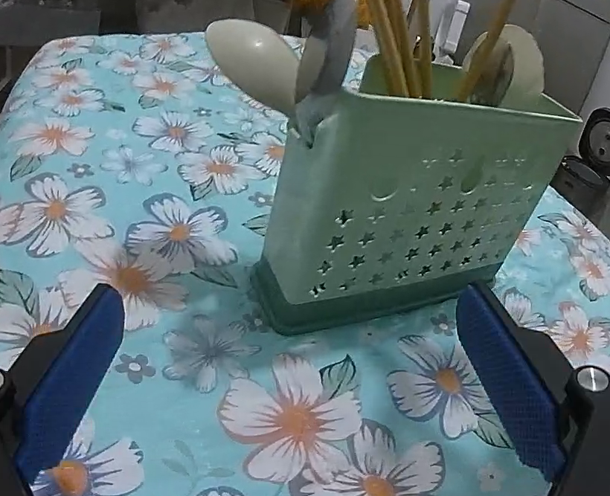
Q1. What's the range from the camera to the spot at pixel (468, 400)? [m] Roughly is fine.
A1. I'd say 0.24 m.

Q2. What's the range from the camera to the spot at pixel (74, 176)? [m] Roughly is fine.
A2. I'd say 0.29 m.

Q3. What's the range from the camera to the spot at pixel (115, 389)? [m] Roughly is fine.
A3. I'd say 0.19 m.

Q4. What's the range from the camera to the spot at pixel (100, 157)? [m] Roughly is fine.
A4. I'd say 0.32 m.

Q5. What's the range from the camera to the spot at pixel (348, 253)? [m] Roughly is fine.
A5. I'd say 0.23 m.

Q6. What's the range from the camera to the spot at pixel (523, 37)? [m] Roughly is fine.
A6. I'd say 0.25 m.

